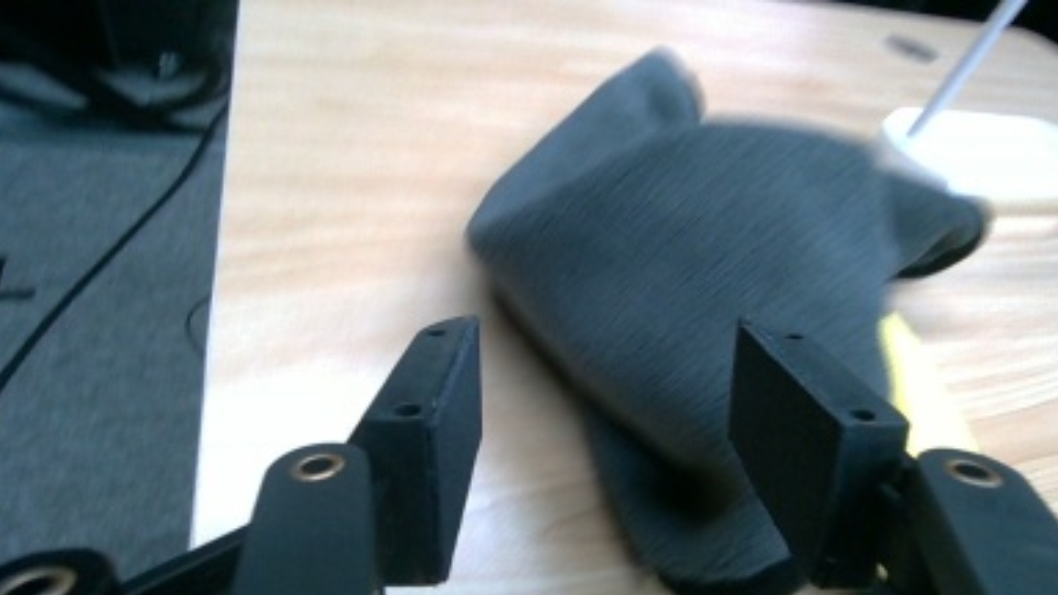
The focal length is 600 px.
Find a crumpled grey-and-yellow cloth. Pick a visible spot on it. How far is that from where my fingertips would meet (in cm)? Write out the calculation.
Where the fingertips would meet: at (602, 370), depth ≈ 11.4 cm
Crumpled grey-and-yellow cloth: at (698, 276), depth ≈ 16.1 cm
Forward = object depth − fingertip depth = 16.1 − 11.4 = 4.7 cm
Right of the fingertips ≈ 3.0 cm
Down from the fingertips ≈ -2.2 cm
Straight-line distance = √(forward² + right² + down²) = √(4.7² + 3.0² + (-2.2)²) = 6.0 cm
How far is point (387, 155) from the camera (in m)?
0.272
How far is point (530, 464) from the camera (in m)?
0.186
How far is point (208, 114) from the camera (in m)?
1.371
